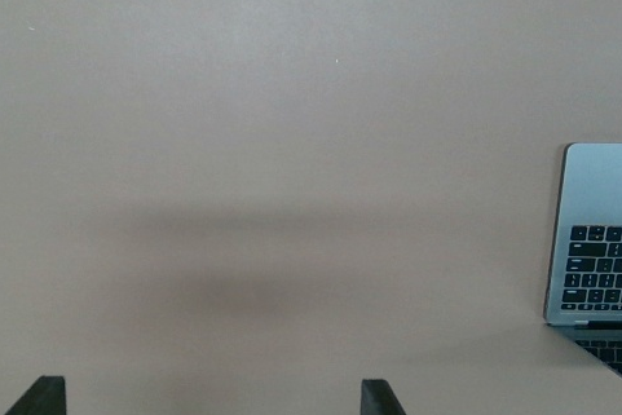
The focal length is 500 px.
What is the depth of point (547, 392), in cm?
59.1
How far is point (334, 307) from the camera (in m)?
0.577
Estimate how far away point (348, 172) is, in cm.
54.4
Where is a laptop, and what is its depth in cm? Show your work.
Position in the image: (600, 303)
Opposite edges: (600, 144), (600, 358)
Apparent size = 358 − 144 = 214 px
Real size ≈ 23.5 cm
Distance from the camera = focal length × real size / apparent size = 500 × 23.5 / 214 = 54.9 cm
